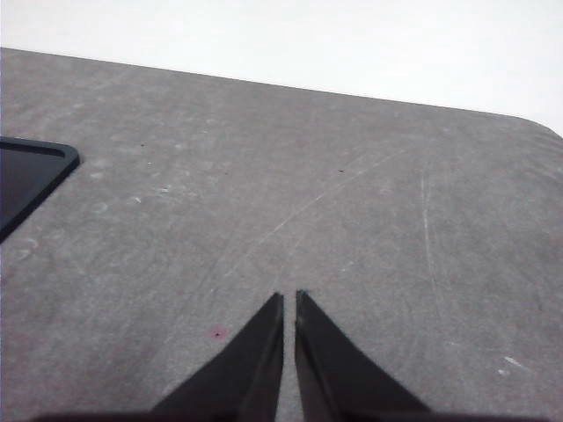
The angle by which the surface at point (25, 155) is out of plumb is 88 degrees.
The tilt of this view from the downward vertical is 56 degrees.
